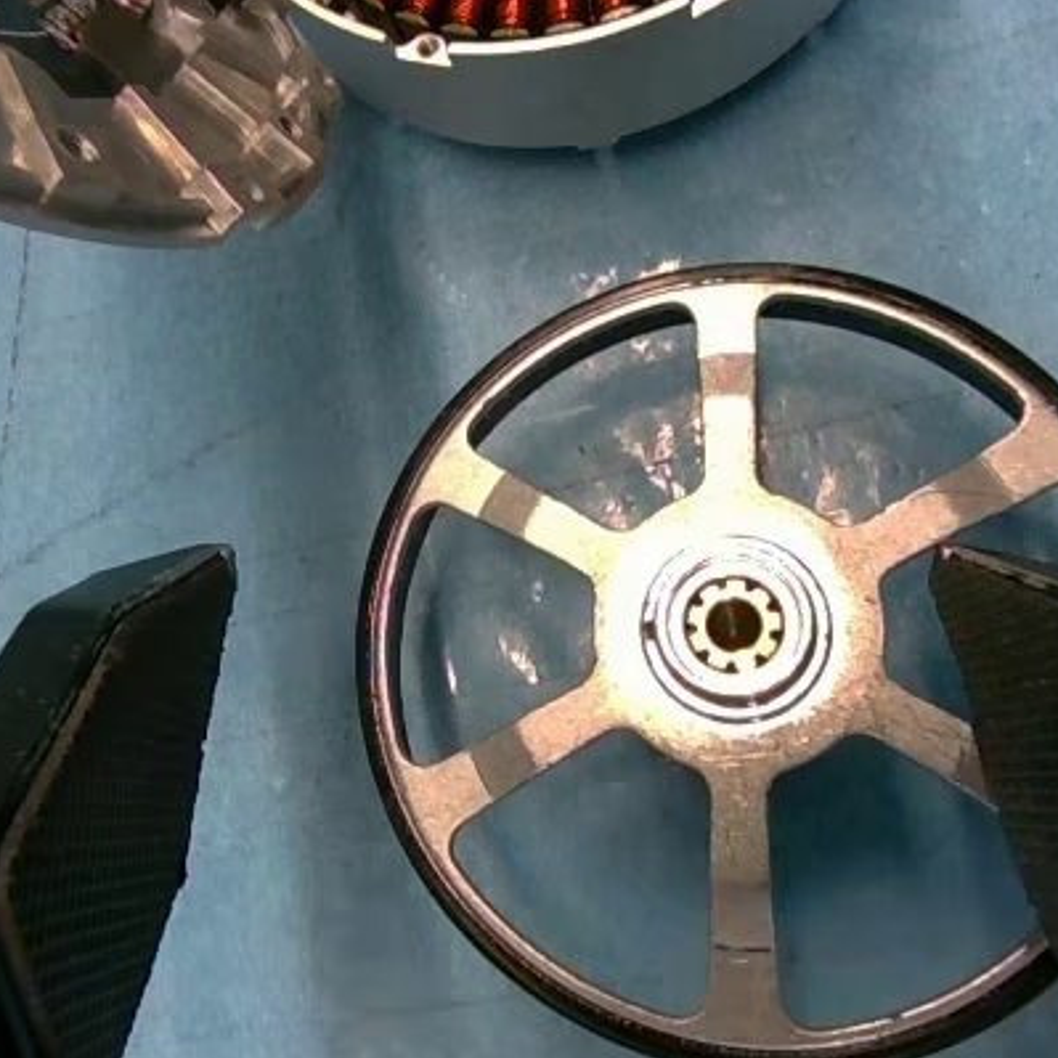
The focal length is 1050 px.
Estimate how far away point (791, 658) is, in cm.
10.8
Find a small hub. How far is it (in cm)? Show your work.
Location: (733, 616)
Opposite edges: (649, 656), (824, 605)
Size in the image = √((824 - 649)² + (656 - 605)²) = 182 px
True size ≈ 1.9 cm
Depth = focal length · true size / size in the image = 1050 · 1.9 / 182 = 11.0 cm
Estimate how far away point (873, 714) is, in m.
0.106
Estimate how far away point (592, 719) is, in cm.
11.2
